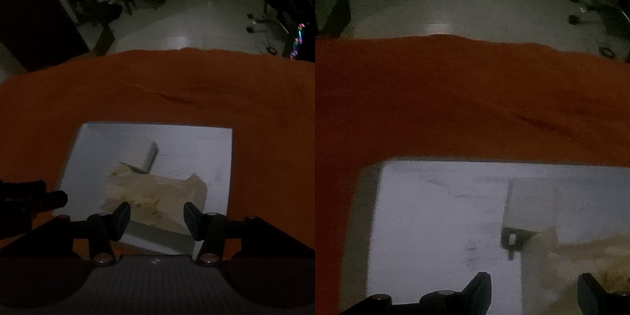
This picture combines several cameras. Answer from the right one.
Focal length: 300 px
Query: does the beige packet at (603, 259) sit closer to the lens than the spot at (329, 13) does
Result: Yep
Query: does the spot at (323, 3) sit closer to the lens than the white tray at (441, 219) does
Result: Nope
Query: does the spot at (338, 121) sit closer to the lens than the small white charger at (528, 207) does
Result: Nope
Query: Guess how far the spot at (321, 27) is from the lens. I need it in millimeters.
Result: Approx. 1179 millimeters
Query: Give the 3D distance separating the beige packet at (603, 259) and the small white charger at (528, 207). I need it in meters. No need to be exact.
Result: Approx. 0.12 meters
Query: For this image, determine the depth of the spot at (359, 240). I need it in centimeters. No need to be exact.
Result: Approx. 31 centimeters
